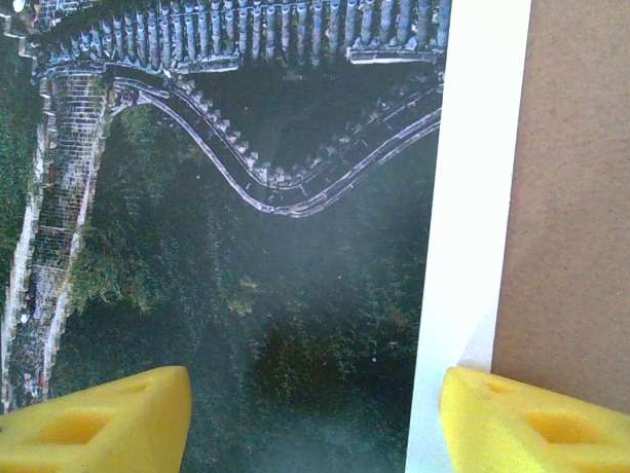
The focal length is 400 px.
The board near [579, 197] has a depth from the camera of 8.5 cm.
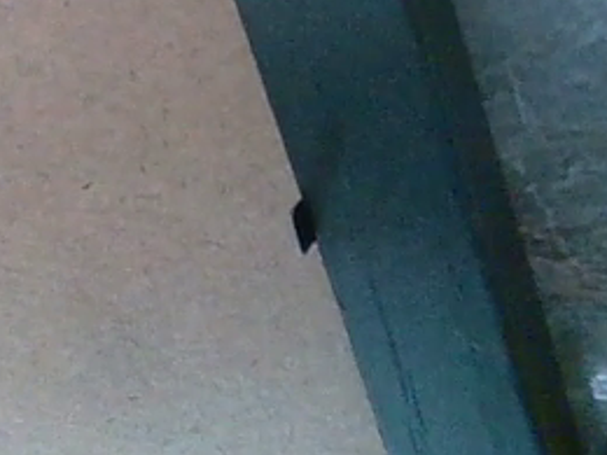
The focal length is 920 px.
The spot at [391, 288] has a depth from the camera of 9.4 cm.
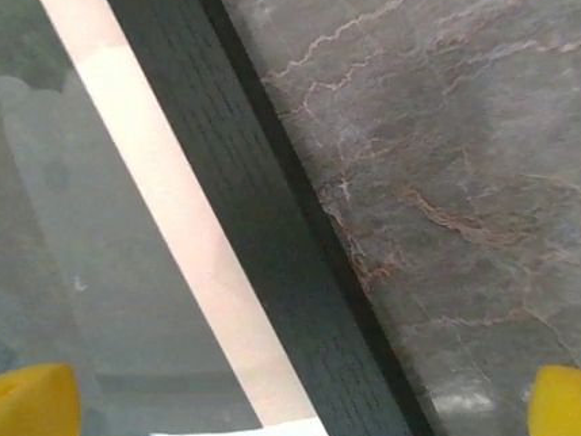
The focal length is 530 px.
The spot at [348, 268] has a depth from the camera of 13.7 cm.
